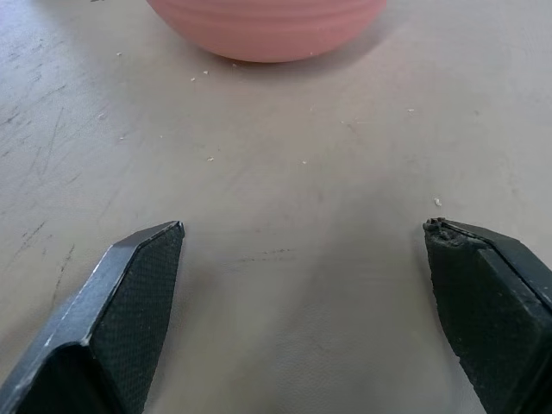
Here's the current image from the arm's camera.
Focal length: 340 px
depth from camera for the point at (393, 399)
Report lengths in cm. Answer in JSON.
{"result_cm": 8.2}
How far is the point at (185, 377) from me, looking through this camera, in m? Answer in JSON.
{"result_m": 0.085}
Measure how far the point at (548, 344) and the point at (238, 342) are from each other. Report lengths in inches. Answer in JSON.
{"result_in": 2.6}
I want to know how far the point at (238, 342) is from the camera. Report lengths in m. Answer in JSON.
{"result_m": 0.089}
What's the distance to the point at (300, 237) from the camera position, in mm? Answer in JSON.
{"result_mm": 106}
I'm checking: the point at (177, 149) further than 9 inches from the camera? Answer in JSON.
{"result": false}
